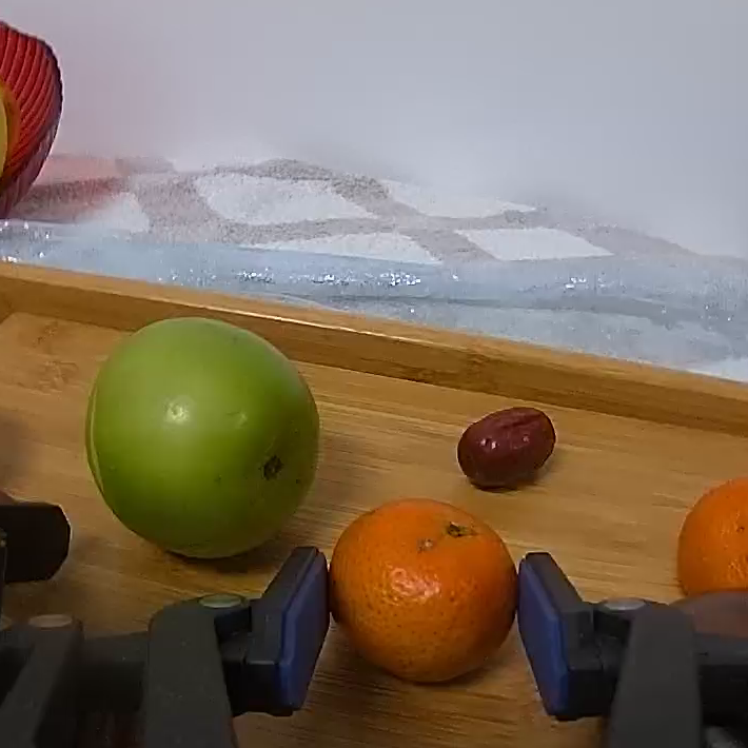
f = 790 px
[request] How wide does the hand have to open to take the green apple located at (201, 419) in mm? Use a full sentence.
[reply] To fit around the green apple located at (201, 419), the fingers should spread 58 mm.
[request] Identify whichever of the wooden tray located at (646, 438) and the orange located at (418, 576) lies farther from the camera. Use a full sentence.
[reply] When the wooden tray located at (646, 438) and the orange located at (418, 576) are compared by camera distance, the farther is the wooden tray.
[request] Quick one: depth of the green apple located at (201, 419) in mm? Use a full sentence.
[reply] Relative to the camera, the green apple located at (201, 419) sits at a depth of 168 mm.
